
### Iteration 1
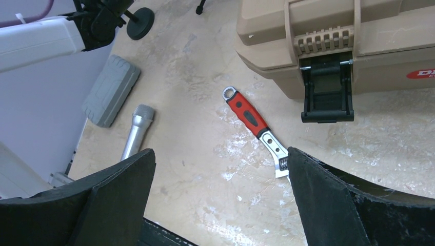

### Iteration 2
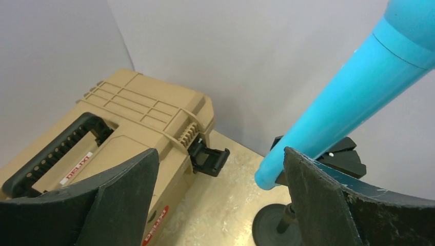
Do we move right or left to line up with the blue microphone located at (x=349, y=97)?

right

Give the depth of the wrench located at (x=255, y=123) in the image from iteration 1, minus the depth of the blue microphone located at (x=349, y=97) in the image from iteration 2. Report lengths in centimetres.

28.7

